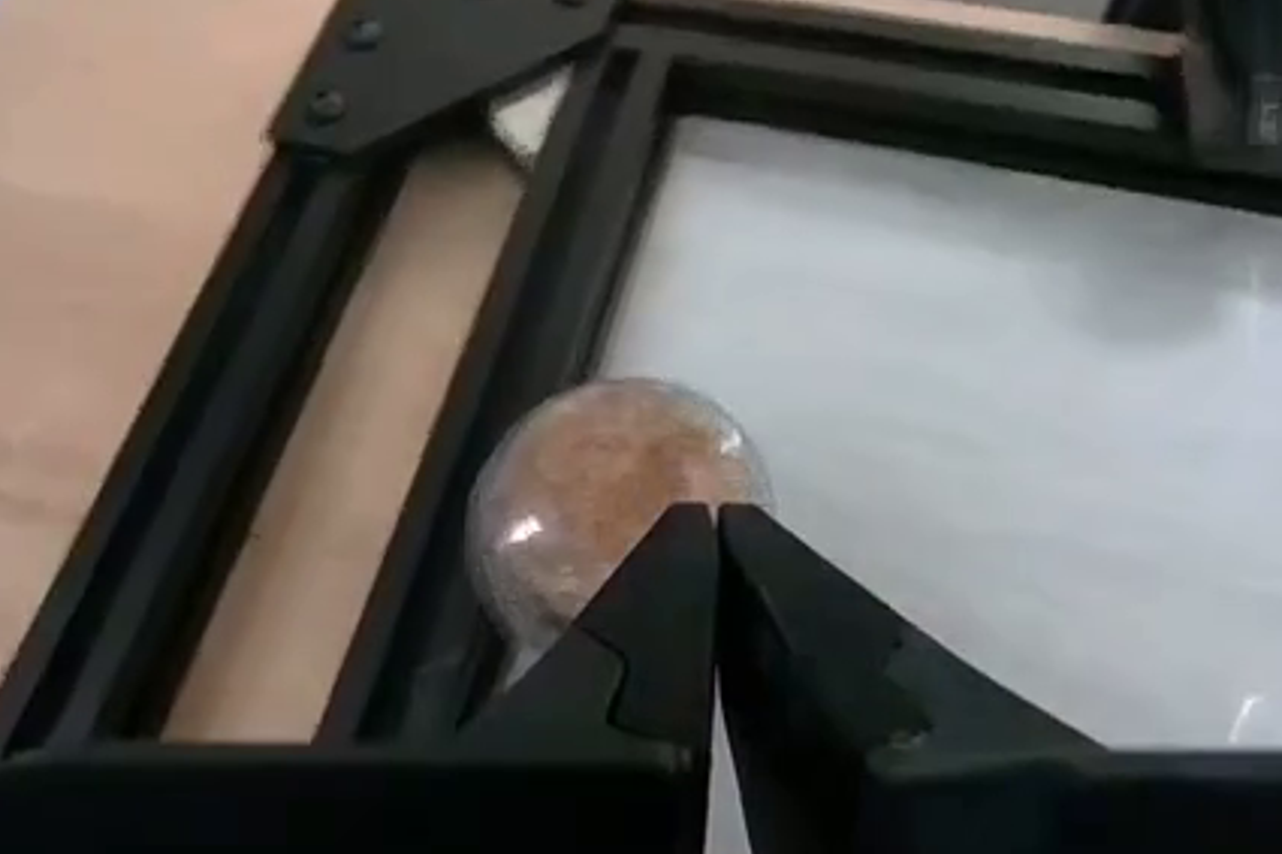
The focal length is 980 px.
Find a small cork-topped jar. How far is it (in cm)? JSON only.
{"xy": [628, 448], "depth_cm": 12.2}
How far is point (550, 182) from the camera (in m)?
0.192
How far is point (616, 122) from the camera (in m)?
0.201
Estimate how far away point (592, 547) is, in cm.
11.7
